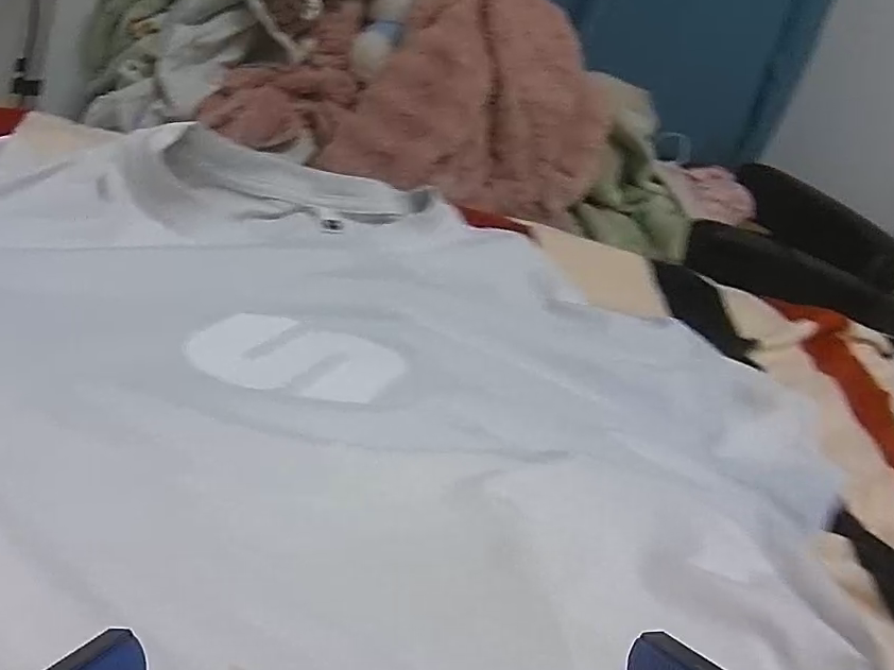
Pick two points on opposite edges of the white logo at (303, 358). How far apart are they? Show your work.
Physical span ≈ 9.6 cm
Opposite edges: (189, 339), (403, 376)
Span in the image = √((403 − 189)² + (376 − 339)²) = 217 px
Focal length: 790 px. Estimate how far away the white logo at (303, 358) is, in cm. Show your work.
Distance = focal length × physical span / span in the image = 790 × 9.6 / 217 = 34.9 cm
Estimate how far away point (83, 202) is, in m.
0.401
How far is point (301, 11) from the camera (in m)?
1.027
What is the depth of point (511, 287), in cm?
48.2
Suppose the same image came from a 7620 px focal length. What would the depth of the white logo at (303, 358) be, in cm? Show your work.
Distance = focal length × physical span / span in the image = 7620 × 9.6 / 217 = 337.1 cm
